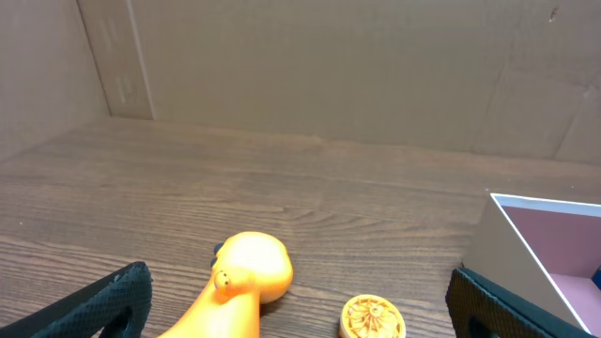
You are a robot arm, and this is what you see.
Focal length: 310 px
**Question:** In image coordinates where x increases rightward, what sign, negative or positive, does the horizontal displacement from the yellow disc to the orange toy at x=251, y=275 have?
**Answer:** Negative.

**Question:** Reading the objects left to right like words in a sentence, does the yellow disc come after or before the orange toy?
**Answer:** After.

